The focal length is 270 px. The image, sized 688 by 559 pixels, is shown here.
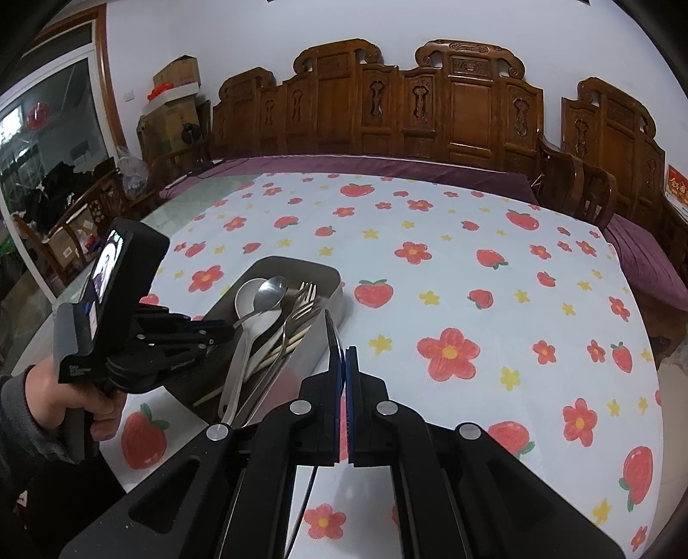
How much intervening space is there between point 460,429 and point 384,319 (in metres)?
0.24

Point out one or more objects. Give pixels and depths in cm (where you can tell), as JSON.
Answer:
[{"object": "thin metal utensil", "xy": [331, 333]}, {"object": "white cloth", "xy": [473, 280], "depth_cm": 33.8}, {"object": "tray", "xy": [297, 263], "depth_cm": 32.1}]

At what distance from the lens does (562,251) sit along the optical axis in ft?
1.20

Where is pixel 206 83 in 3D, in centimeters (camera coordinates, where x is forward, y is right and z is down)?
(141.1, -108.3, -164.0)

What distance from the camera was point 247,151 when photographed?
60.99 inches

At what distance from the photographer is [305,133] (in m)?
1.32

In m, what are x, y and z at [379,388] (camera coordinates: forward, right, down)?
(0.095, 0.014, 0.037)

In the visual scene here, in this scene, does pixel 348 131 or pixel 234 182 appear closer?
pixel 234 182

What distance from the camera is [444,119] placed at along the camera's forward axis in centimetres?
97.4

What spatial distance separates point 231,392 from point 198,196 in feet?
2.54

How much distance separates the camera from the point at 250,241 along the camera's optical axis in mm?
475

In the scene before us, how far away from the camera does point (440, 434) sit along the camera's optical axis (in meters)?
0.07

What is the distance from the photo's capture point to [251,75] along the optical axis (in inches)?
48.77

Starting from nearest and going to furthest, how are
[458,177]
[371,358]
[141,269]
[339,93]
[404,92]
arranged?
[141,269] → [371,358] → [458,177] → [404,92] → [339,93]

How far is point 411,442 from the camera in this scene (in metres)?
0.06

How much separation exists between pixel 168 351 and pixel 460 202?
1.869 feet

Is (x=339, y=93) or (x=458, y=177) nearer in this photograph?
(x=458, y=177)

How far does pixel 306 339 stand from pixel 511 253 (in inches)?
14.12
